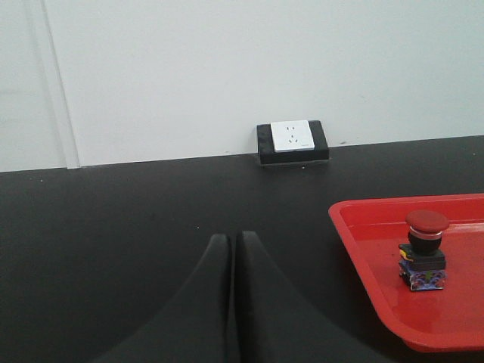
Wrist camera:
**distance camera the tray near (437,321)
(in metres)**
Its depth is about 0.34 metres.

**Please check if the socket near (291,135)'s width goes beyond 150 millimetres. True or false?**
false

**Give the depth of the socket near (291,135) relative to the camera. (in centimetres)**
It's roughly 83 centimetres from the lens.

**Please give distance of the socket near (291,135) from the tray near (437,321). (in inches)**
Approximately 21 inches.

